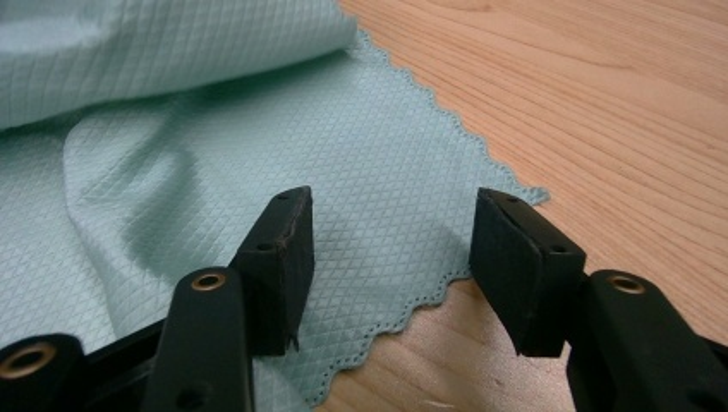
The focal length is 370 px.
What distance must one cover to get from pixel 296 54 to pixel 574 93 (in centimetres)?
10.6

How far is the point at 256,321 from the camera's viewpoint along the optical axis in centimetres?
6.7

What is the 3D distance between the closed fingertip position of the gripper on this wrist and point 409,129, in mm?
40

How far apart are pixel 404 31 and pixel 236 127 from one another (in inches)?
3.43

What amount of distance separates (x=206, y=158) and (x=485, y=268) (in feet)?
0.282

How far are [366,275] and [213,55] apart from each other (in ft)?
0.283

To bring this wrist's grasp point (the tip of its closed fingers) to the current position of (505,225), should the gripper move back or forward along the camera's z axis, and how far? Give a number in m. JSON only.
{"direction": "back", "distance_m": 0.038}

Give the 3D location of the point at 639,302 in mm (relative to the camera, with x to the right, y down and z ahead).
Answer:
(44, 15, 59)

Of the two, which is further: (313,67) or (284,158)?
(313,67)

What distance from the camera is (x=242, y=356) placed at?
5.0 centimetres

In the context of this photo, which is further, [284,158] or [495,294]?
[284,158]

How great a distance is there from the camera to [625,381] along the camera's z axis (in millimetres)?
49

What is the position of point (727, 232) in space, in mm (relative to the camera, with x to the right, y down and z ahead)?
(112, 8, 114)

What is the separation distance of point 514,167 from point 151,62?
0.121m

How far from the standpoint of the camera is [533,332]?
66 millimetres

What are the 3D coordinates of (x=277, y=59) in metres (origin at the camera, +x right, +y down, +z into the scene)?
(-0.029, -0.049, 0.126)

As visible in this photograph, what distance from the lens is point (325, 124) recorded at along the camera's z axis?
12.5 cm

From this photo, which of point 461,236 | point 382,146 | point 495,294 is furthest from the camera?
point 382,146

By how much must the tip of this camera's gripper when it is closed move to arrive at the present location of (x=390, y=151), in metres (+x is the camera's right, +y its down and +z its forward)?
(0.000, -0.025, 0.015)

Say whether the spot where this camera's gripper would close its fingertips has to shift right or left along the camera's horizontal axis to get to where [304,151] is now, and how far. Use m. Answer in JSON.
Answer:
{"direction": "left", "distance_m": 0.027}

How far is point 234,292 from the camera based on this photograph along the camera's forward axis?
61 millimetres

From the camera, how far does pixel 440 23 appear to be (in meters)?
0.165

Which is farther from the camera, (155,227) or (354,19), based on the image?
(354,19)

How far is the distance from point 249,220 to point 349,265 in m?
0.030

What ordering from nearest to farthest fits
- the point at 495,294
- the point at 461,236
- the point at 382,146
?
the point at 495,294 < the point at 461,236 < the point at 382,146

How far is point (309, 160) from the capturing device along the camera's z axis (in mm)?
115

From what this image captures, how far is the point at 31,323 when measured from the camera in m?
0.088
